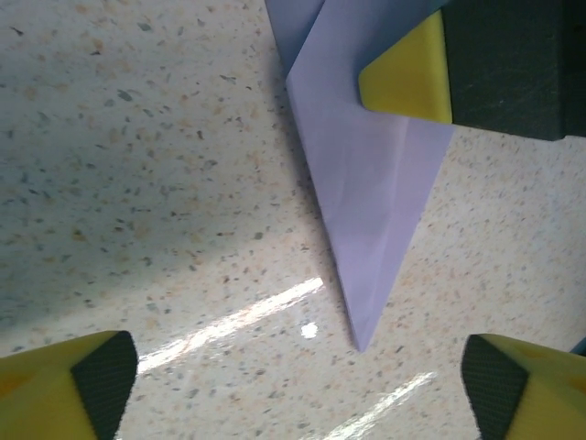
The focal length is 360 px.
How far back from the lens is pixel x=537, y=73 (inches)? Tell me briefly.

From where the picture was taken, pixel x=537, y=73 is about 4.3 inches away.

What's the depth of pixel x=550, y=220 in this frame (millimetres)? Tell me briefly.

Along the camera's viewing axis, pixel x=550, y=220 is 270 millimetres out.

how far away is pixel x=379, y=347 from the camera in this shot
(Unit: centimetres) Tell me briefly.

Relative to the camera, pixel x=379, y=347 sits at a depth of 19.5 centimetres.

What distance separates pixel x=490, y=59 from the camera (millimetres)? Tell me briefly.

Pixel x=490, y=59 sits 110 millimetres from the camera.

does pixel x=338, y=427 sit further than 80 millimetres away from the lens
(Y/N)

Y

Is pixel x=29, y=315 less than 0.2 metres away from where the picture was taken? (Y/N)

Y

